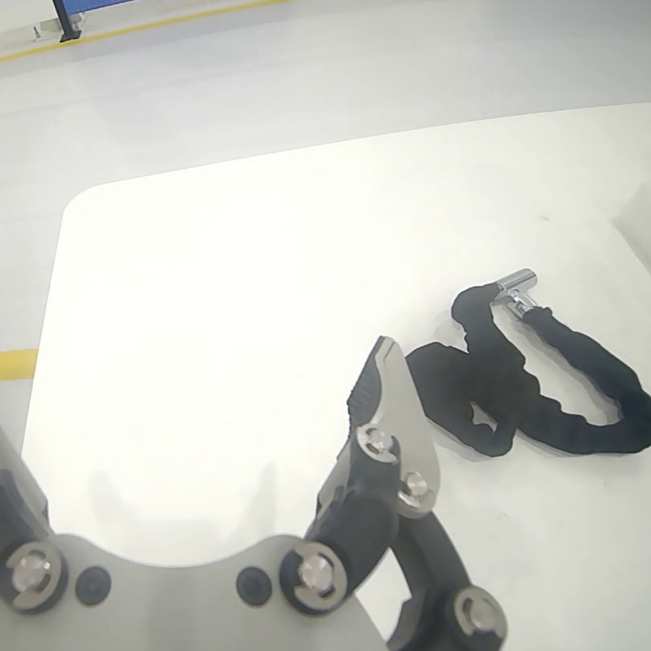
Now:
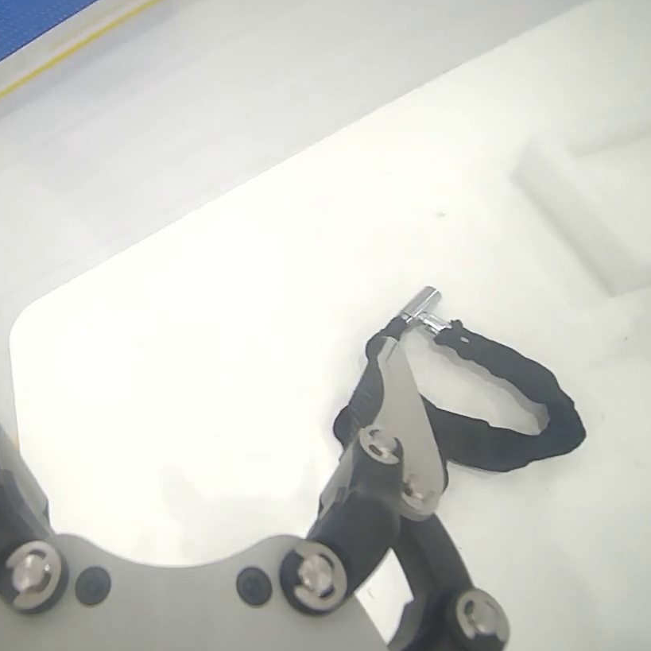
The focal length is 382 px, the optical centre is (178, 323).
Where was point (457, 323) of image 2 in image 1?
[546, 309]
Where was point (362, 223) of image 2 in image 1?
[465, 203]
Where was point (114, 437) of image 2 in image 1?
[151, 323]
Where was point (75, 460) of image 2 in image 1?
[101, 334]
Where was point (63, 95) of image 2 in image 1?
[156, 57]
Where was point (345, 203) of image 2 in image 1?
[451, 182]
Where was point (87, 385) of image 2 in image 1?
[135, 269]
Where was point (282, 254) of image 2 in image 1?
[376, 207]
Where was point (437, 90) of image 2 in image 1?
[560, 118]
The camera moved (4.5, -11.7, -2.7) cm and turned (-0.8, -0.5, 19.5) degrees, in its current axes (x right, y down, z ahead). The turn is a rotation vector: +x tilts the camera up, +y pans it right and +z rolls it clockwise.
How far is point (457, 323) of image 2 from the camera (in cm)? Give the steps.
Match in image 1: (546, 309)
Lens distortion: too large to triangulate
Depth ≈ 32.0 cm
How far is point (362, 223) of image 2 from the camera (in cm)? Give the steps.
Match in image 1: (465, 203)
Lens distortion: too large to triangulate
Depth ≈ 41.0 cm
